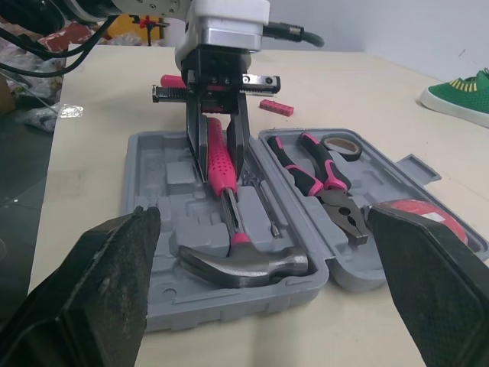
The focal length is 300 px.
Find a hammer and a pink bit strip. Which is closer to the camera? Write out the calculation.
Hammer: pixel (228, 264), depth ~ 17.6 cm
Pink bit strip: pixel (276, 106), depth ~ 43.4 cm
Compare the depths: 17.6 < 43.4
Answer: hammer
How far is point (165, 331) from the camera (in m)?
0.160
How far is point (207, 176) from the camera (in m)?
0.244
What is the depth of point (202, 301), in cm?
15.8
